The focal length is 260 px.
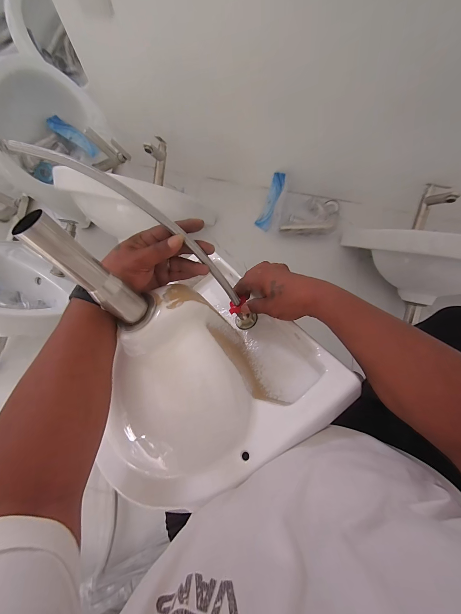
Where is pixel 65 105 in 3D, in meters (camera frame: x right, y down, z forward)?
(-0.539, -0.657, 0.849)

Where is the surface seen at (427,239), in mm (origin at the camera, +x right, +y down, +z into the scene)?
(459, -157, 608)

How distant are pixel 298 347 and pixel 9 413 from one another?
1.171ft

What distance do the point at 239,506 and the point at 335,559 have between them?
0.10 m

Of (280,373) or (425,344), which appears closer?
(425,344)

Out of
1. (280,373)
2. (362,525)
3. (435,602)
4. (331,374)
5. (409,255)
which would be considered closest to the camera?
(435,602)

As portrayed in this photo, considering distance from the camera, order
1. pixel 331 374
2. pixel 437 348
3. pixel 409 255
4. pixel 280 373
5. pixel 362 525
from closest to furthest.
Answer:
pixel 362 525
pixel 437 348
pixel 331 374
pixel 280 373
pixel 409 255

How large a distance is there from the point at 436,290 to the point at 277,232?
0.49 metres

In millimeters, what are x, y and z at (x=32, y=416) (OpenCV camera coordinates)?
(-183, 101, 240)

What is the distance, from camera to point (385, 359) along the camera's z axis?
11.79 inches

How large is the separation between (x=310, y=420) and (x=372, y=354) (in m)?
0.11

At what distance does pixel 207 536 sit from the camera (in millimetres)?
236

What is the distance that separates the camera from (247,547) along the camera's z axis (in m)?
0.22

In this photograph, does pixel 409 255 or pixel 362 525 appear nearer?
pixel 362 525

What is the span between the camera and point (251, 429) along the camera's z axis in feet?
1.08

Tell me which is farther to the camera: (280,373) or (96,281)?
(280,373)

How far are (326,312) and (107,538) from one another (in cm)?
75.5

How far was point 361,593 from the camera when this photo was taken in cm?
17.6

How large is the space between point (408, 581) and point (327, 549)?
5.3 centimetres

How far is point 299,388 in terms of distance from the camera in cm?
37.6

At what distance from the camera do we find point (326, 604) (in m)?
0.17

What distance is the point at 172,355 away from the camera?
32.3 cm

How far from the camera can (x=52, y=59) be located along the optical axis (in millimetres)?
947
